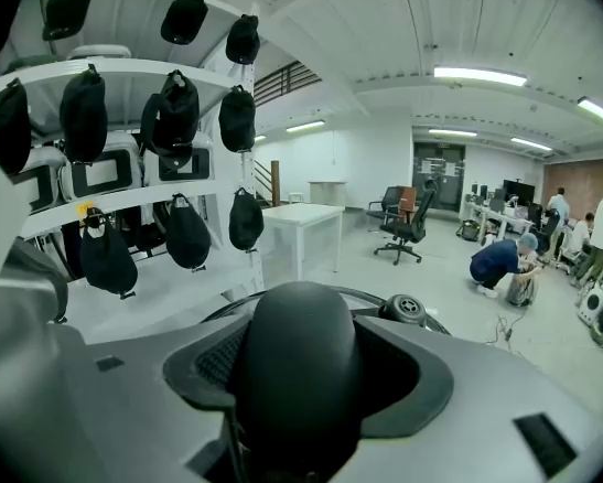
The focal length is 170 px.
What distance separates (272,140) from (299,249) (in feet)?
16.040

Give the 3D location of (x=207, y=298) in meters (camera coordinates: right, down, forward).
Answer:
(-0.394, 0.242, 0.632)

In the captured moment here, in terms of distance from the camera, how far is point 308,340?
0.085 m

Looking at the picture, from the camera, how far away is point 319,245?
276.1cm

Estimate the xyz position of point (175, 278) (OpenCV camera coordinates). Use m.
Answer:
(-0.582, 0.176, 0.659)

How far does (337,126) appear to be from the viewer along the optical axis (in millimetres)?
3704

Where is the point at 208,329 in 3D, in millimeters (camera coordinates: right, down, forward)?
(-50, 48, 78)

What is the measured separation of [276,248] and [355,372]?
246.8 centimetres

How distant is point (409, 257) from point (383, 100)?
3288 mm

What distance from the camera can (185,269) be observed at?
0.741m

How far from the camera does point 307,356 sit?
7.7 centimetres

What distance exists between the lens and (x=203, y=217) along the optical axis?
3.562ft

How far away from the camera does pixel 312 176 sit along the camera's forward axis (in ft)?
14.519

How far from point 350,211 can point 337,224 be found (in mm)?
2534

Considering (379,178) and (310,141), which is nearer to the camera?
(379,178)

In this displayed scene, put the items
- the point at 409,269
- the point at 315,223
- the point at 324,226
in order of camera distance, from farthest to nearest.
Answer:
the point at 324,226
the point at 409,269
the point at 315,223

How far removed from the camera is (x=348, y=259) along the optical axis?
226.7 centimetres

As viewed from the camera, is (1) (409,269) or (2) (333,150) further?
(2) (333,150)

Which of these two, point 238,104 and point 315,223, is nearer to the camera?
point 238,104

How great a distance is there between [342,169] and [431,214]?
3.159 metres

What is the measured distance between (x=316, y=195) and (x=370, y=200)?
4.621 ft

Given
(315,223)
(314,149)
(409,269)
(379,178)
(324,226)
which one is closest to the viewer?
(315,223)

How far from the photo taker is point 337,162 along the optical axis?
3983 mm
